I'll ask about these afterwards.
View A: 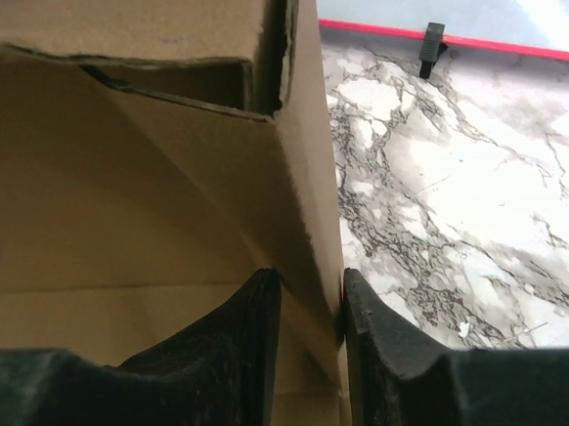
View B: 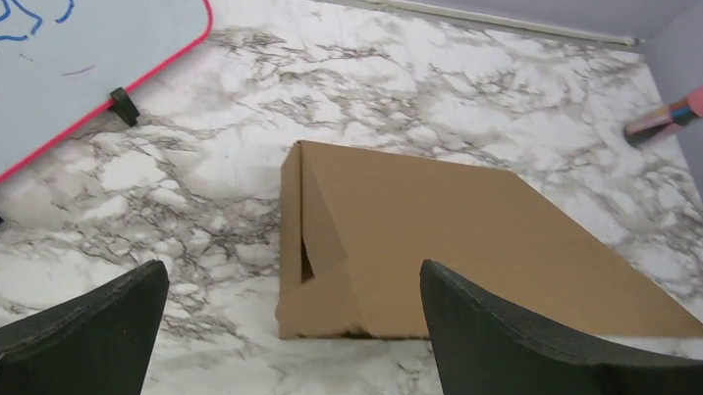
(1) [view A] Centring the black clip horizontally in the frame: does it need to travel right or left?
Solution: Left.
